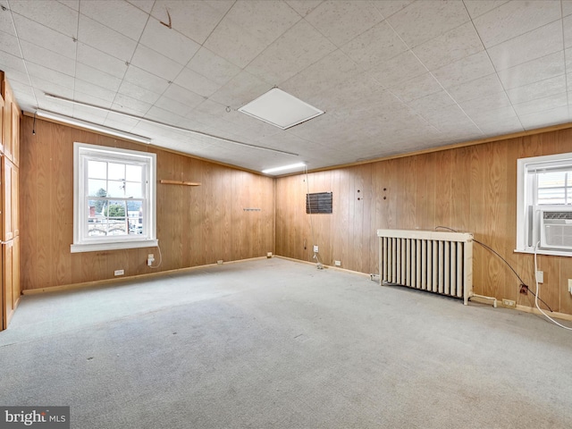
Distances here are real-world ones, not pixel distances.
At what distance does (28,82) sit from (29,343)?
105 inches

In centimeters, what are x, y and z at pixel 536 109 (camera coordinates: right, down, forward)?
(246, -103, 245)

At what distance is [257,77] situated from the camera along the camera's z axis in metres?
2.22

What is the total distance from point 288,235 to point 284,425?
5.11 m

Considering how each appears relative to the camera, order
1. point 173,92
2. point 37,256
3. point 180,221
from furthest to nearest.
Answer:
1. point 180,221
2. point 37,256
3. point 173,92

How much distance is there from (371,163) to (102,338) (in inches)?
181

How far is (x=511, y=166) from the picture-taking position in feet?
10.4

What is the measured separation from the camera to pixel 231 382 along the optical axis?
1729mm

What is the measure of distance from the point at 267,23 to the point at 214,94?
1.15 meters

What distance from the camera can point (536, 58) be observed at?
1.72 metres

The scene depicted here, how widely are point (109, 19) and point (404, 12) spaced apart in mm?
1897

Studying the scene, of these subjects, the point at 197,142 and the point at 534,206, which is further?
the point at 197,142

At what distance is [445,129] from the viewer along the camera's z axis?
3076mm

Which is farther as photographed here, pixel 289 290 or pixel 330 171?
pixel 330 171

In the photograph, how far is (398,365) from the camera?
1921mm

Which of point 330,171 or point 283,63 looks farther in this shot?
point 330,171

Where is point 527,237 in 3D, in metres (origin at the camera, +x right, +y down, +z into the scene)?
(3.01, 0.28, 3.10)

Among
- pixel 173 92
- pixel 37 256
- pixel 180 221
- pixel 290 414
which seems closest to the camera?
pixel 290 414

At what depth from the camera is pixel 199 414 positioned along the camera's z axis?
57.1 inches

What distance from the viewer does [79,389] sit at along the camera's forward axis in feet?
5.39

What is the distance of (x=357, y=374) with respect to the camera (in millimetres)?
1802

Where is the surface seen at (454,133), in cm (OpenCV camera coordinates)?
(217, -104, 322)

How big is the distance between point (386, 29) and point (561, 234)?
10.4 ft
